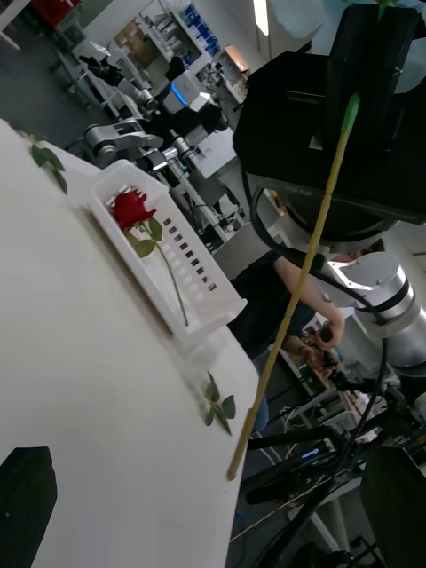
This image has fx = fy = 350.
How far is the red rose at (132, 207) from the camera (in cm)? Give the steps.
Real size ≈ 6.5 cm
Opposite edges: (126, 192), (138, 221)
Size in the image = √((138 − 126)² + (221 − 192)²) = 31 px
Distance from the camera = focal length × real size ÷ size in the image = 350 × 6.5 ÷ 31 = 73.4 cm
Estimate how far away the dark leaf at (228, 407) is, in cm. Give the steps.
Real size ≈ 3.8 cm
Opposite edges: (227, 397), (230, 418)
Size in the image = √((230 − 227)² + (418 − 397)²) = 21 px
Distance from the camera = focal length × real size ÷ size in the image = 350 × 3.8 ÷ 21 = 63.3 cm
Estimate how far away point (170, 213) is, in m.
0.877
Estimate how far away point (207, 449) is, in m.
0.511
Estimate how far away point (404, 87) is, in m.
0.165
